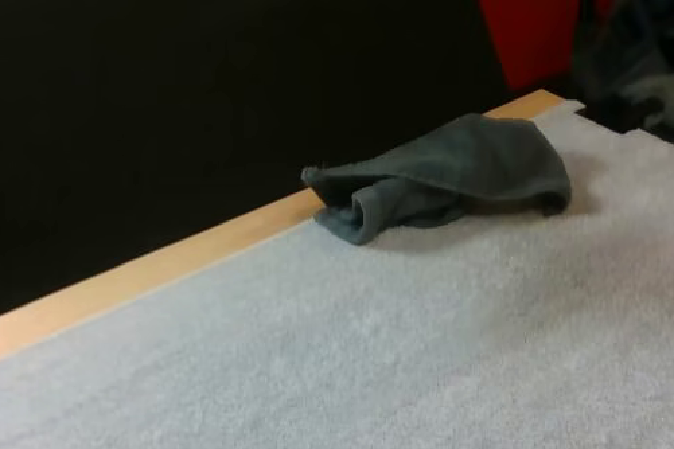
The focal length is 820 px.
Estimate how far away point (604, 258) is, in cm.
68.8
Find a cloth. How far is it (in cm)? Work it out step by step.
Position in the image: (483, 159)
Edges: (319, 194), (558, 156)
Span in pixels = sqrt((558 - 319)^2 + (194 - 156)^2) = 242 px
Physical span: about 22.5 cm
Depth = focal length * physical span / span in pixels = 820 * 22.5 / 242 = 76.2 cm
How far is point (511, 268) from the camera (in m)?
0.681
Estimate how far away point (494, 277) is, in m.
0.672
